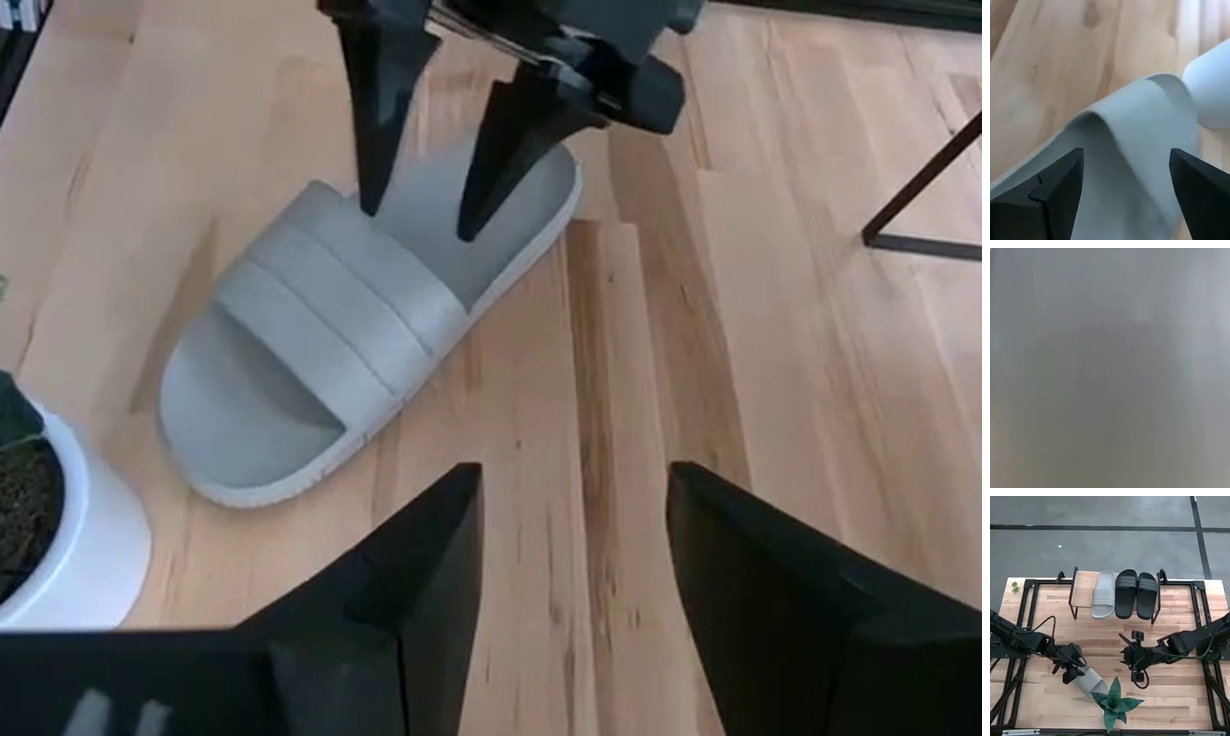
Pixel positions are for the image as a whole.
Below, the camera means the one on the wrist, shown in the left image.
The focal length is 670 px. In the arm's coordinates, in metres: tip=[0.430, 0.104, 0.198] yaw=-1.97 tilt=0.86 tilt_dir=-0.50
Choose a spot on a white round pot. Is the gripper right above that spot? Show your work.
White round pot: pixel (23, 549)
Where the gripper would land: (489, 646)
Gap right in the image ≈ -0.155 m
Gap up in the image ≈ 0.016 m
Image right, in the arm's axes = (cos(yaw), sin(yaw)) = (cos(-1.97), sin(-1.97)) = (-0.389, -0.921)
Image up, in the arm's axes = (-sin(yaw), cos(yaw)) = (0.921, -0.389)
Move = gap right × image right + gap up × image up = -0.155 × (-0.389, -0.921) + 0.016 × (0.921, -0.389) = (0.075, 0.137) m
Goal = tip + move = (0.430, 0.104) + (0.075, 0.137) = (0.505, 0.241) m
Length of the move = √(0.075² + 0.137²) = 0.156 m
Lined up (within 0.02 m)? 0.156 ≥ 0.02, so no
